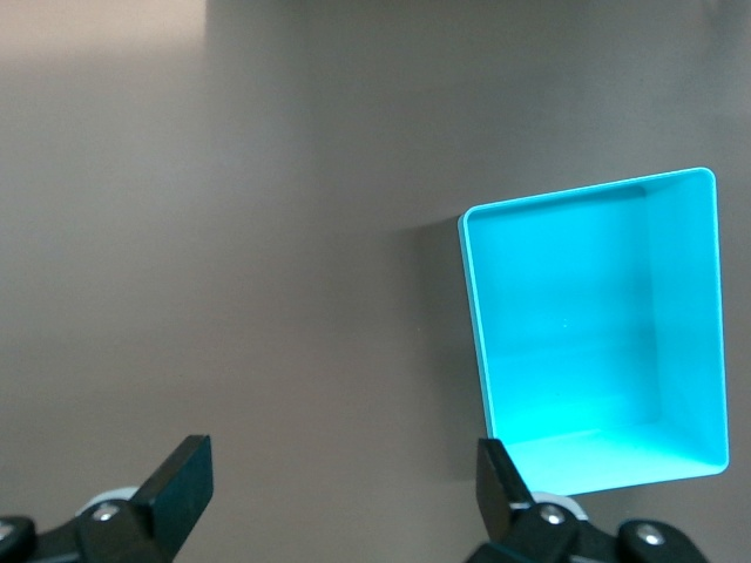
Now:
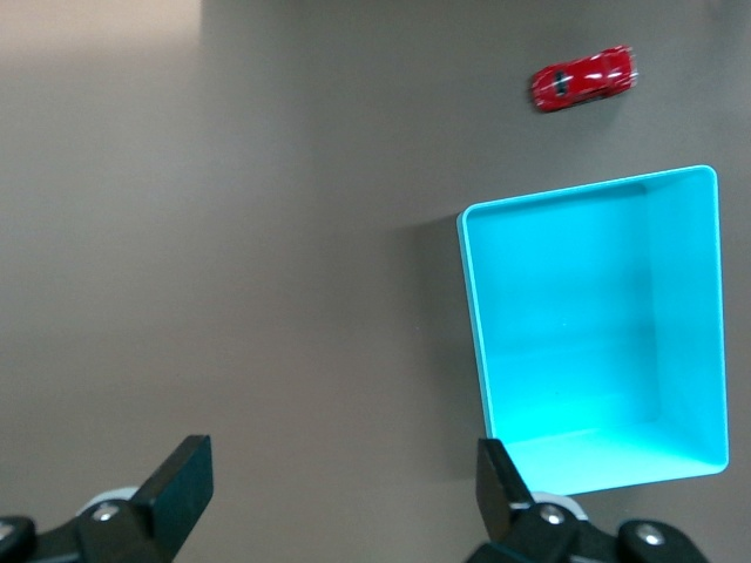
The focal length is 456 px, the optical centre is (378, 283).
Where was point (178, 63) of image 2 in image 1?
[183, 67]
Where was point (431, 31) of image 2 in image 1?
[432, 35]
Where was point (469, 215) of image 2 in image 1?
[471, 216]
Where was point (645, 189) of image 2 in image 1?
[645, 191]
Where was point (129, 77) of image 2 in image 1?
[134, 81]
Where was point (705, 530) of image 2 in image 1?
[706, 532]
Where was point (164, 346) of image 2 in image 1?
[167, 347]
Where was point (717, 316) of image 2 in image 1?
[717, 317]
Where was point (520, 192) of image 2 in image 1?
[521, 195]
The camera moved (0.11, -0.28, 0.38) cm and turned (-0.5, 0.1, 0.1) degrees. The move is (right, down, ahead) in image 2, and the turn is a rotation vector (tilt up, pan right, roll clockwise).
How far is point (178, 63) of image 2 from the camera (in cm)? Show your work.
In image 1: (183, 67)
Lens distortion: small
Corrected for the turn = (183, 67) rotated by (0.5, -0.1, -0.1) degrees = (181, 62)
Parallax in x = 181 − 178 = 3 px, too small to triangulate
Depth ≈ 50.6 cm
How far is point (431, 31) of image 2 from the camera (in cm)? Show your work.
In image 1: (432, 35)
Lens distortion: small
Corrected for the turn = (432, 35) rotated by (0.5, -0.1, -0.1) degrees = (431, 30)
Parallax in y = 30 − 31 = -1 px, too small to triangulate
Depth ≈ 49.7 cm
